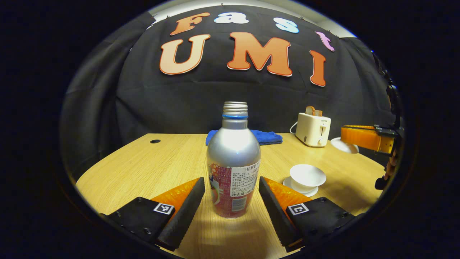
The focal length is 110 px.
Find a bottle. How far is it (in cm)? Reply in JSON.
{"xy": [234, 146], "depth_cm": 11.1}
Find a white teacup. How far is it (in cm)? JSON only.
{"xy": [302, 186], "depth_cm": 15.3}
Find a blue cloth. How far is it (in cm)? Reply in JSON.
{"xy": [267, 137], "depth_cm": 51.1}
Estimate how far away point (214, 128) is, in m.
0.635
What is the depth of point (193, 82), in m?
0.523
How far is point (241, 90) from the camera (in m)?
0.562
